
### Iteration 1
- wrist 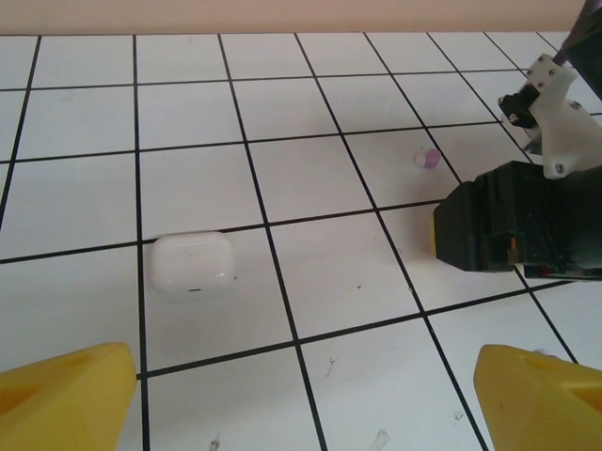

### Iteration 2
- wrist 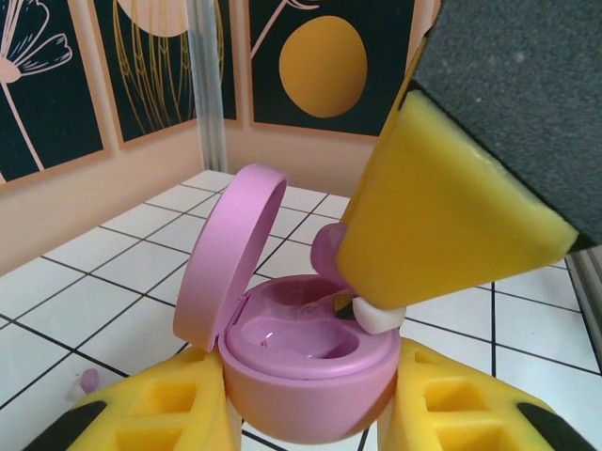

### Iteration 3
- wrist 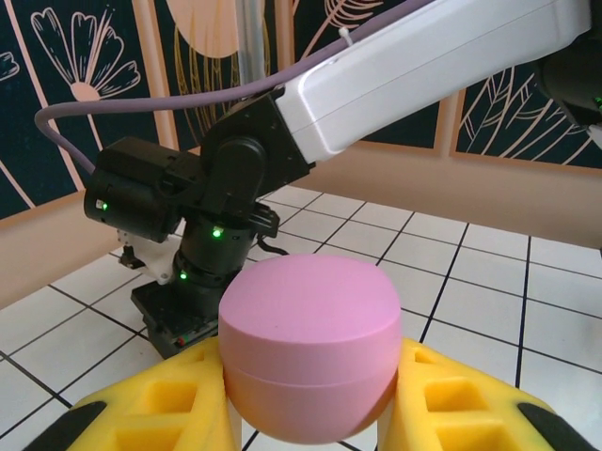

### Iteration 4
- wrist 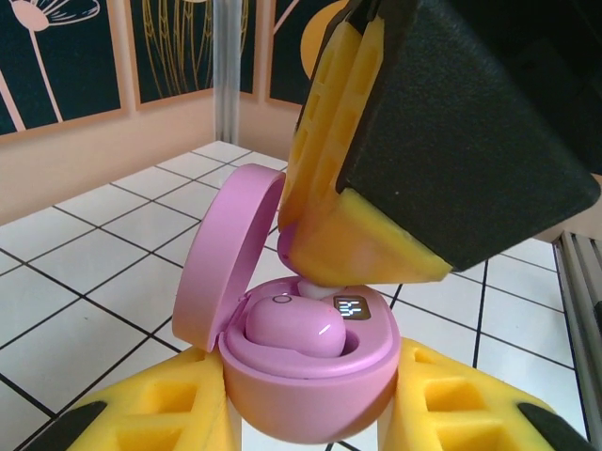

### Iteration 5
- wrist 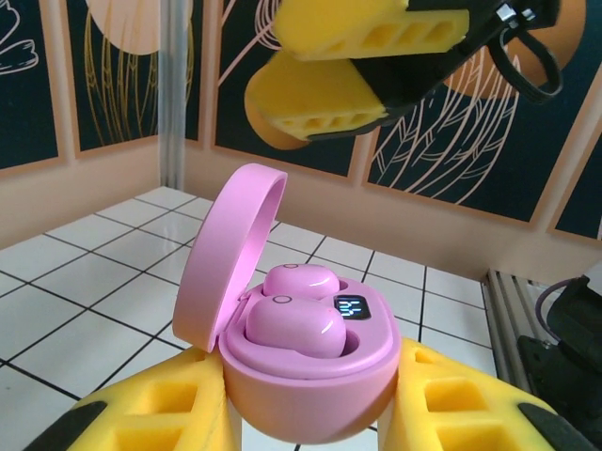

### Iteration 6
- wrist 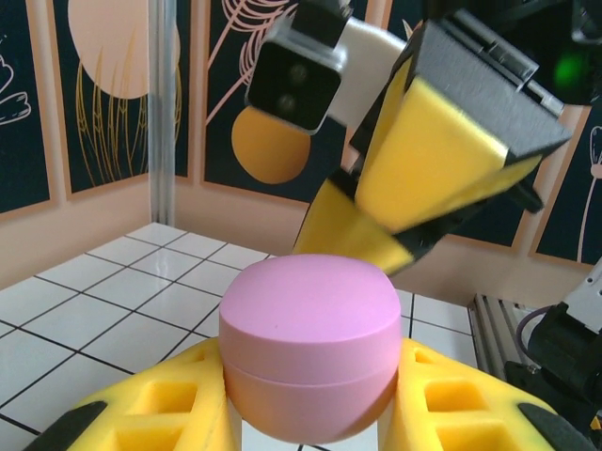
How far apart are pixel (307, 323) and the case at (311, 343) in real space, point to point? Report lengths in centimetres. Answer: A straight line from pixel (307, 323) to the case at (311, 343) would be 0.5 cm long.
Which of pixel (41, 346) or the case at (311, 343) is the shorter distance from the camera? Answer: In the depth comparison of pixel (41, 346) and the case at (311, 343), the closer one is the case at (311, 343).
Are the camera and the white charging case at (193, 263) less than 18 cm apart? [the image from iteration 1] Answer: No
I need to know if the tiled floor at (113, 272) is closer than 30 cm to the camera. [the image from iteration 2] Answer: No
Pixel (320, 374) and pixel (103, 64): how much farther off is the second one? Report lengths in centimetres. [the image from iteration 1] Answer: The range offset of pixel (103, 64) beyond pixel (320, 374) is 15.7 cm.
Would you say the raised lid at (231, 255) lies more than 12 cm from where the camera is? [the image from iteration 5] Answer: No
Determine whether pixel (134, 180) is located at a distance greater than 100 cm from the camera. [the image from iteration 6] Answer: No
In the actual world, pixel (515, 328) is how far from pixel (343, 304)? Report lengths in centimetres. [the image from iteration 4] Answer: The segment joining pixel (515, 328) and pixel (343, 304) has a length of 43.5 cm.
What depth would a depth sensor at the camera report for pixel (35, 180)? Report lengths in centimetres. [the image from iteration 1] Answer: From where the picture was taken, pixel (35, 180) is about 30.5 cm away.
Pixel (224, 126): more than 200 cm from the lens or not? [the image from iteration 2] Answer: No
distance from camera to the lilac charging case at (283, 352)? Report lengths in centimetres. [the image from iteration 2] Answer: Seen from the camera, the lilac charging case at (283, 352) lies at a depth of 7.0 cm.
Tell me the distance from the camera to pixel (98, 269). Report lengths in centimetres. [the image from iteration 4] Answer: From where the picture was taken, pixel (98, 269) is about 44.4 cm away.
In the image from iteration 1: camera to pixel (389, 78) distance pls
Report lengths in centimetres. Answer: The estimated depth of pixel (389, 78) from the camera is 45.6 cm.
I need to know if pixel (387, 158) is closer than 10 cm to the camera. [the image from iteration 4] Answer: Yes
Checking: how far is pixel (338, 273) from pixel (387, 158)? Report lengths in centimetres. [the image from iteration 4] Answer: Between pixel (338, 273) and pixel (387, 158), the distance is 3.7 cm.
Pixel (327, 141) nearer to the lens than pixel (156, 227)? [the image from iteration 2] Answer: No
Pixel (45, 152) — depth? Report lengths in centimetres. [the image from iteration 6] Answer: Pixel (45, 152) is at a depth of 59.1 cm.
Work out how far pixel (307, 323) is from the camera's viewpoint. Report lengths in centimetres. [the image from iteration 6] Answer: The distance between the lens and pixel (307, 323) is 6.6 cm.
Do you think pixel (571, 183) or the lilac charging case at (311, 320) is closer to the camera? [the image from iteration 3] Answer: Measured from the camera, the closer of pixel (571, 183) and the lilac charging case at (311, 320) is the lilac charging case at (311, 320).
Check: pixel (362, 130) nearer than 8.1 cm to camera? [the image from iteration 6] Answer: No
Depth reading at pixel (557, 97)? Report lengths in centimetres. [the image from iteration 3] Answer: Measured from the camera, pixel (557, 97) is 26.9 cm away.
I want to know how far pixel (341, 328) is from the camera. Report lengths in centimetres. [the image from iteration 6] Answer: The distance between the camera and pixel (341, 328) comes out to 6.5 cm.
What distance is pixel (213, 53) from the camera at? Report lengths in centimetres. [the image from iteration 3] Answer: The distance between the lens and pixel (213, 53) is 74.5 cm.
